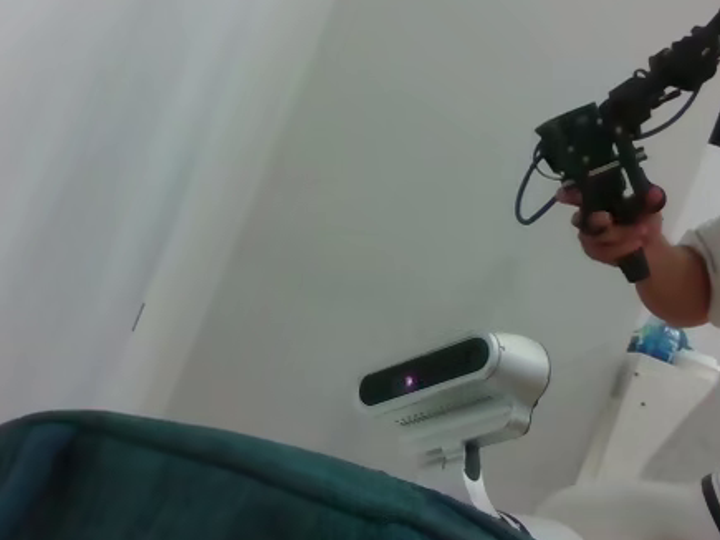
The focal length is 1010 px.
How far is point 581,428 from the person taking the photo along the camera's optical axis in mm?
1624

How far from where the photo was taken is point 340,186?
166.3cm

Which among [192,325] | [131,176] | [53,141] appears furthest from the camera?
[192,325]

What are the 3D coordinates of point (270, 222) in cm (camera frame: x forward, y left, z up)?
(166.9, 14.9, 7.9)

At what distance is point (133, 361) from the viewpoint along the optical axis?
4.517 feet

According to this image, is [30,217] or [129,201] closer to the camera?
[30,217]

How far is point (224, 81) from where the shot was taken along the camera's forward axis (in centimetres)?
127.8

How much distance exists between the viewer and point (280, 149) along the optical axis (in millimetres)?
1671

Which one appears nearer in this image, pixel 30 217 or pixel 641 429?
pixel 30 217

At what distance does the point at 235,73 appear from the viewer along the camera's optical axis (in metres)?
1.311

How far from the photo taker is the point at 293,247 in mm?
1664

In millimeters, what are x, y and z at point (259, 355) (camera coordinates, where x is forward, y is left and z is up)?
(1659, 167, -141)

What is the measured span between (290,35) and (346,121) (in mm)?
216

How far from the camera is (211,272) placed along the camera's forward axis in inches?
63.04

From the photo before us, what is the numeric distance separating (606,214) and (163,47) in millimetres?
479

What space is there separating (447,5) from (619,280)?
52.5 centimetres

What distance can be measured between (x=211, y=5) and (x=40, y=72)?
13.90 inches
